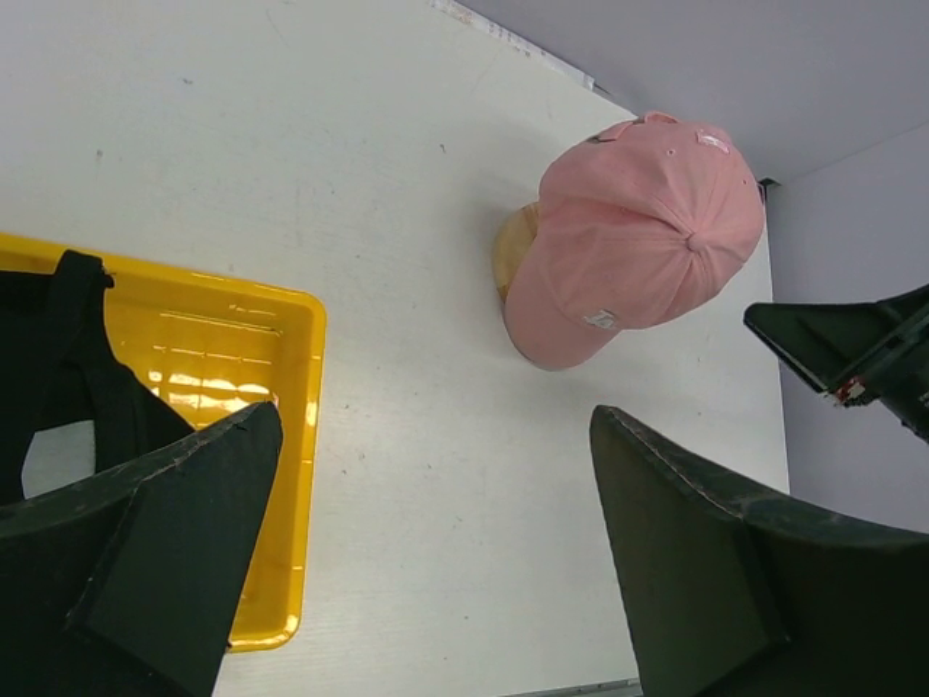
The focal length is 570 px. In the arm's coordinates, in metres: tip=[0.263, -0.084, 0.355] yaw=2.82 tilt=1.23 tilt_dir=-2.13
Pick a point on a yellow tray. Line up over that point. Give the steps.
Yellow tray: pixel (218, 349)
Spot straight below the gripper: (206, 477)
Gap right in the image ≈ -0.003 m
Gap up in the image ≈ 0.099 m
Image right, in the arm's axes = (cos(yaw), sin(yaw)) = (cos(2.82), sin(2.82)) = (-0.949, 0.316)
Image up, in the arm's axes = (-sin(yaw), cos(yaw)) = (-0.316, -0.949)
Move = gap right × image right + gap up × image up = -0.003 × (-0.949, 0.316) + 0.099 × (-0.316, -0.949) = (-0.028, -0.095) m
New position = tip + move = (0.263, -0.084) + (-0.028, -0.095) = (0.235, -0.179) m
Distance to move = √((-0.028)² + (-0.095)²) = 0.099 m
Lined up before moving (within 0.02 m)? 0.099 ≥ 0.02, so no
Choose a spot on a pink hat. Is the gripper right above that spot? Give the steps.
Pink hat: pixel (646, 233)
Spot straight below the gripper: (206, 477)
Gap right in the image ≈ 0.260 m
Gap up in the image ≈ 0.182 m
Image right, in the arm's axes = (cos(yaw), sin(yaw)) = (cos(2.82), sin(2.82)) = (-0.949, 0.316)
Image up, in the arm's axes = (-sin(yaw), cos(yaw)) = (-0.316, -0.949)
Move = gap right × image right + gap up × image up = 0.260 × (-0.949, 0.316) + 0.182 × (-0.316, -0.949) = (-0.304, -0.091) m
New position = tip + move = (0.263, -0.084) + (-0.304, -0.091) = (-0.041, -0.175) m
Distance to move = √((-0.304)² + (-0.091)²) = 0.317 m
Lined up (within 0.02 m)? 0.317 ≥ 0.02, so no
